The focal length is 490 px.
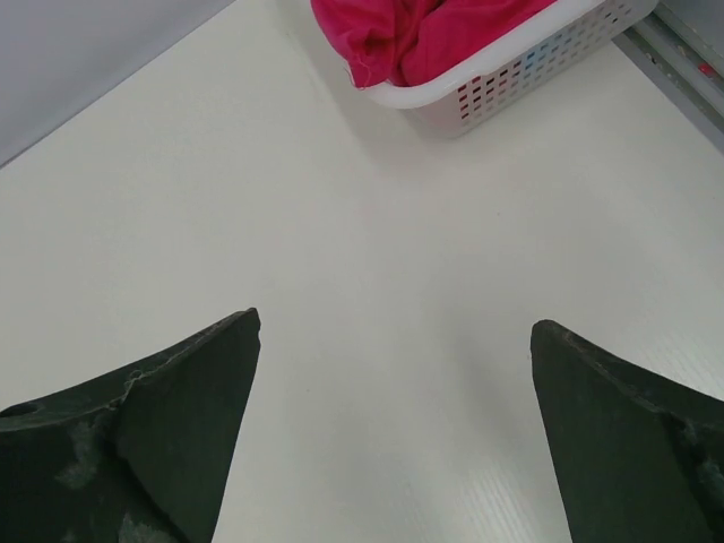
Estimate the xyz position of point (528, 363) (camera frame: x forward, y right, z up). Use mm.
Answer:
(310, 109, -60)

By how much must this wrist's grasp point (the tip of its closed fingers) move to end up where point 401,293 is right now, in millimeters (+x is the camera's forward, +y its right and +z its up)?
(211, 20, 1)

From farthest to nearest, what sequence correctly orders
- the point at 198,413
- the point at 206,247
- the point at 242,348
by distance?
the point at 206,247
the point at 242,348
the point at 198,413

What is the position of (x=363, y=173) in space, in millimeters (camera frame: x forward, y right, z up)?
(407, 2, 81)

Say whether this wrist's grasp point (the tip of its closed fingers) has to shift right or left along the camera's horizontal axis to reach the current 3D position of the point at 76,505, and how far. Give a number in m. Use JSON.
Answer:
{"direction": "left", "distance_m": 0.049}

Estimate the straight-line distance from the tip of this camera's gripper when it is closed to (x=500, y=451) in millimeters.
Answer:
197

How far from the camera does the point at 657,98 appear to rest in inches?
12.99

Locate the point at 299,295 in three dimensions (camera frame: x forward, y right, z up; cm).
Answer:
(39.5, -4.9, -1.9)

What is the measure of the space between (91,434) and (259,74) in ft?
1.58

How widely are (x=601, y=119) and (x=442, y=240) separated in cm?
14.5

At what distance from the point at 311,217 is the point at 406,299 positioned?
0.11 m

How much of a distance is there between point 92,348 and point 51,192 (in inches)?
8.23

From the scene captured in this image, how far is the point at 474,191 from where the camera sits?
1.188 ft

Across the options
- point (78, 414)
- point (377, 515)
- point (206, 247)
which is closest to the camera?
point (78, 414)

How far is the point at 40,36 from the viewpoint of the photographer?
0.55m

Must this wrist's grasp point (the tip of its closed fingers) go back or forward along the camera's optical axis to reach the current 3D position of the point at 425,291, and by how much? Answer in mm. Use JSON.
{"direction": "forward", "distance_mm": 204}

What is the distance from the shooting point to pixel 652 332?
287mm

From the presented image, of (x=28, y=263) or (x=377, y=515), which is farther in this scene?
(x=28, y=263)

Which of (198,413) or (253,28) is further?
(253,28)

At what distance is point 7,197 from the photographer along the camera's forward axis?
1.947 feet

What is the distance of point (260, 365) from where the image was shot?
0.39 meters

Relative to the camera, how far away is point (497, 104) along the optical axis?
358 millimetres

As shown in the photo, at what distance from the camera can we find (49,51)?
561 millimetres

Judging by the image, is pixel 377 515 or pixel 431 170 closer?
pixel 377 515

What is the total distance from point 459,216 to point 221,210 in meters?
0.22

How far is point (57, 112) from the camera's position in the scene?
2.027 ft
